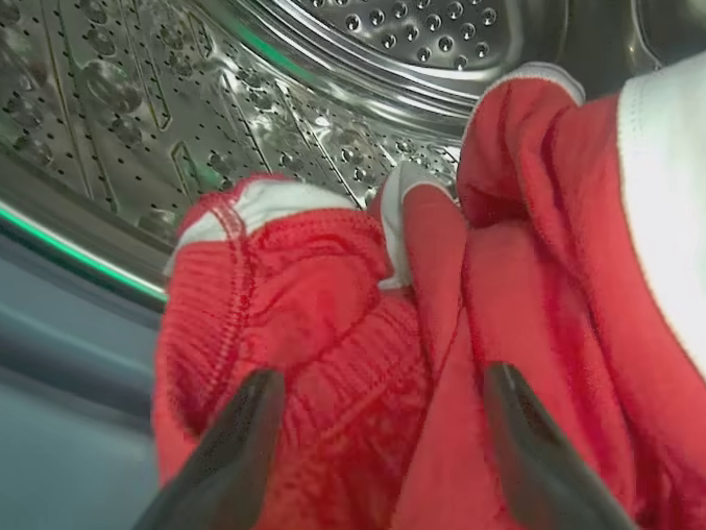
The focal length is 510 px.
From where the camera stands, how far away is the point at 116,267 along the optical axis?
0.134m

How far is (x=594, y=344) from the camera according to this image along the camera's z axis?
0.097 metres

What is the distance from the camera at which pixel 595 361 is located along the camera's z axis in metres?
0.096

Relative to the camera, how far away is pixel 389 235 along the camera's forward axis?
130 millimetres
